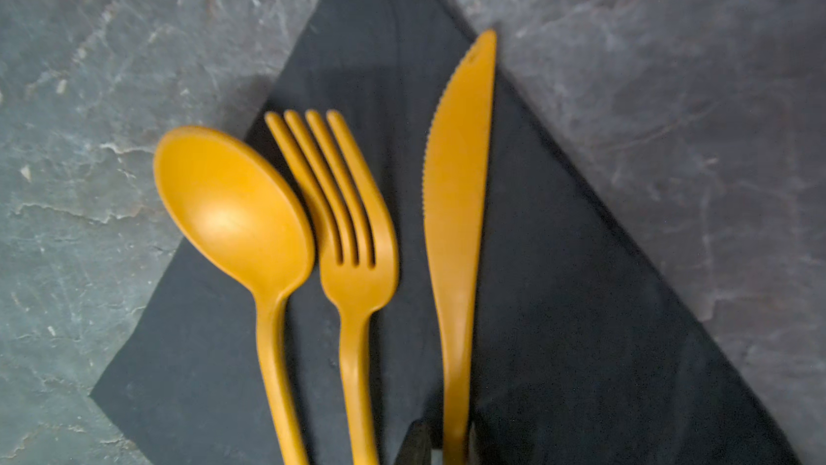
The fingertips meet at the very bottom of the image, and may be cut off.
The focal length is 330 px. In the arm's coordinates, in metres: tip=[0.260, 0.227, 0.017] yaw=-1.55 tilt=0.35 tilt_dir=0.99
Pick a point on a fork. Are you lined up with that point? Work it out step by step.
Fork: at (355, 235)
Spot straight below the gripper: (446, 443)
Error right in the picture ≈ -0.024 m
Error up in the picture ≈ 0.056 m
Picture right, in the arm's axes = (cos(yaw), sin(yaw)) = (cos(-1.55), sin(-1.55)) = (0.021, -1.000)
Picture up, in the arm's axes = (-sin(yaw), cos(yaw)) = (1.000, 0.021)
Move = error right * picture right + error up * picture up = -0.024 * (0.021, -1.000) + 0.056 * (1.000, 0.021) = (0.055, 0.025) m
Target = tip + move = (0.260, 0.227) + (0.055, 0.025) = (0.315, 0.252) m
Length of the move = sqrt(0.055^2 + 0.025^2) = 0.060 m
Lined up (within 0.02 m)? 0.060 >= 0.02, so no
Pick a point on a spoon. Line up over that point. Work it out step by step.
Spoon: at (230, 202)
Spot straight below the gripper: (446, 443)
Error right in the picture ≈ -0.053 m
Error up in the picture ≈ 0.064 m
Picture right, in the arm's axes = (cos(yaw), sin(yaw)) = (cos(-1.55), sin(-1.55)) = (0.021, -1.000)
Picture up, in the arm's axes = (-sin(yaw), cos(yaw)) = (1.000, 0.021)
Move = error right * picture right + error up * picture up = -0.053 * (0.021, -1.000) + 0.064 * (1.000, 0.021) = (0.063, 0.054) m
Target = tip + move = (0.260, 0.227) + (0.063, 0.054) = (0.323, 0.281) m
Length of the move = sqrt(0.063^2 + 0.054^2) = 0.083 m
Lined up to begin with (within 0.02 m)? 0.083 >= 0.02, so no
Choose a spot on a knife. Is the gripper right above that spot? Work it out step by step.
Knife: at (460, 130)
Spot straight below the gripper: (446, 443)
Error right in the picture ≈ 0.004 m
Error up in the picture ≈ 0.079 m
Picture right, in the arm's axes = (cos(yaw), sin(yaw)) = (cos(-1.55), sin(-1.55)) = (0.021, -1.000)
Picture up, in the arm's axes = (-sin(yaw), cos(yaw)) = (1.000, 0.021)
Move = error right * picture right + error up * picture up = 0.004 * (0.021, -1.000) + 0.079 * (1.000, 0.021) = (0.079, -0.002) m
Target = tip + move = (0.260, 0.227) + (0.079, -0.002) = (0.339, 0.225) m
Length of the move = sqrt(0.079^2 + (-0.002)^2) = 0.079 m
Lined up (within 0.02 m)? 0.079 >= 0.02, so no
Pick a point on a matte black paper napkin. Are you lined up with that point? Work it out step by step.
Matte black paper napkin: at (621, 413)
Spot straight below the gripper: (446, 443)
Error right in the picture ≈ 0.043 m
Error up in the picture ≈ 0.016 m
Picture right, in the arm's axes = (cos(yaw), sin(yaw)) = (cos(-1.55), sin(-1.55)) = (0.021, -1.000)
Picture up, in the arm's axes = (-sin(yaw), cos(yaw)) = (1.000, 0.021)
Move = error right * picture right + error up * picture up = 0.043 * (0.021, -1.000) + 0.016 * (1.000, 0.021) = (0.017, -0.043) m
Target = tip + move = (0.260, 0.227) + (0.017, -0.043) = (0.277, 0.184) m
Length of the move = sqrt(0.017^2 + (-0.043)^2) = 0.046 m
Lined up (within 0.02 m)? 0.046 >= 0.02, so no
